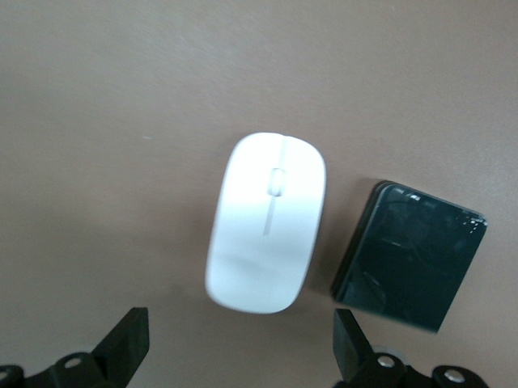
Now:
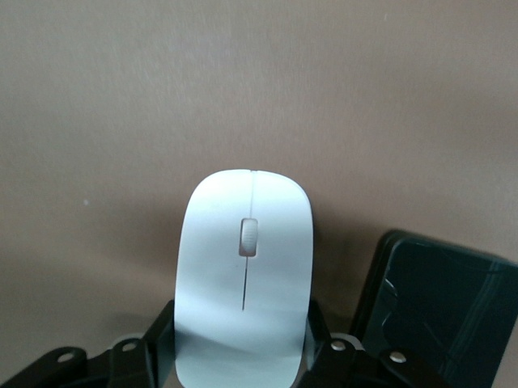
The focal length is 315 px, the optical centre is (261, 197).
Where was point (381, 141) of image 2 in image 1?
[381, 108]
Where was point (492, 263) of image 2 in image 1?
[463, 210]
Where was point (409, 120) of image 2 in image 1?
[404, 92]
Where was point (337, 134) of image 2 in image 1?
[346, 99]
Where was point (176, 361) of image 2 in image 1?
[208, 263]
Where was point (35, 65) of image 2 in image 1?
[118, 27]
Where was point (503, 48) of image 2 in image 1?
[485, 39]
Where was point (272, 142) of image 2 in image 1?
[294, 102]
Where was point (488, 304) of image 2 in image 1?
[453, 243]
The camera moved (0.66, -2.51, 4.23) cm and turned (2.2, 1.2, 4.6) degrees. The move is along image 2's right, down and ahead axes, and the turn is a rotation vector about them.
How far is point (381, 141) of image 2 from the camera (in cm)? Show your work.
Same point in image 1: (381, 108)
Lens distortion: small
With the camera's turn undone = (381, 108) rotated by (-2.2, -1.2, -4.6) degrees = (365, 113)
Disparity in y = 113 - 141 = -28 px
Pixels from centre = 113 - 197 = -84 px
Depth = (focal length * move down - pixels from centre * move ahead) / disparity = (315 * (-2.51) - (-84) * 4.23) / (-28) = (-790.65 - (-355.32)) / (-28) = -435.33 / (-28) = 15.5 cm
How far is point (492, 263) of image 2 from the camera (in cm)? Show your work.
Same point in image 1: (463, 210)
Lens distortion: small
With the camera's turn undone = (463, 210) rotated by (-2.2, -1.2, -4.6) degrees = (455, 206)
Disparity in y = 206 - 263 = -57 px
Pixels from centre = 206 - 197 = 9 px
Depth = (focal length * move down - pixels from centre * move ahead) / disparity = (315 * (-2.51) - 9 * 4.23) / (-57) = (-790.65 - 38.07) / (-57) = -828.72 / (-57) = 14.5 cm
